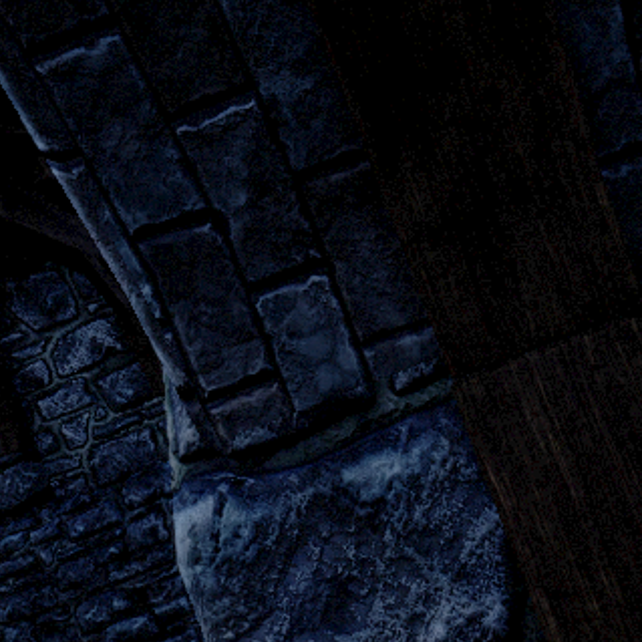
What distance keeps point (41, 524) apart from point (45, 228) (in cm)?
367

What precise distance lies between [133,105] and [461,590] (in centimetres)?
109

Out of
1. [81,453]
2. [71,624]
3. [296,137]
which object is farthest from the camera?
[81,453]

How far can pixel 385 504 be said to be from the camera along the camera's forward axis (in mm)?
1248

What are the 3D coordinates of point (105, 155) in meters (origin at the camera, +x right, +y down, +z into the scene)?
(-0.38, -0.28, 1.33)

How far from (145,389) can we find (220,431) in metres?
7.39

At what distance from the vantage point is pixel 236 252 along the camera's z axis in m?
1.35

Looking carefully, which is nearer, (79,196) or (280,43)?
(280,43)

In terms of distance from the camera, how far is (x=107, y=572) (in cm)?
785

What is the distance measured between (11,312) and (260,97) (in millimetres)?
8600

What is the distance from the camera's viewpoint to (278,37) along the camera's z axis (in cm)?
125

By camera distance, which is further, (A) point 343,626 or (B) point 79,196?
(B) point 79,196

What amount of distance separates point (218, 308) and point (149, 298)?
0.45 ft

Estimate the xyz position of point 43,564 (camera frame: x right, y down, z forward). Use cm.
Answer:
(-327, 299, 808)

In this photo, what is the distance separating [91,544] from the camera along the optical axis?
313 inches

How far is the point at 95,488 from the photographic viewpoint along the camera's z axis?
8.42m

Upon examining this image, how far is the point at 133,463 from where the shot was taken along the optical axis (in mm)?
8354

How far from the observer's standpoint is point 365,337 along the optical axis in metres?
1.30

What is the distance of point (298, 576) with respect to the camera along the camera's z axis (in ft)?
4.16

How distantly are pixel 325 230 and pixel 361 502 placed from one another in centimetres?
54

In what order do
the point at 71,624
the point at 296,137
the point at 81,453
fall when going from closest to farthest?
the point at 296,137 → the point at 71,624 → the point at 81,453

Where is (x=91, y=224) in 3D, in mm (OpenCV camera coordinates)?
(-423, -168, 1379)

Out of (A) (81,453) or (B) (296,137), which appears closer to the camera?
(B) (296,137)
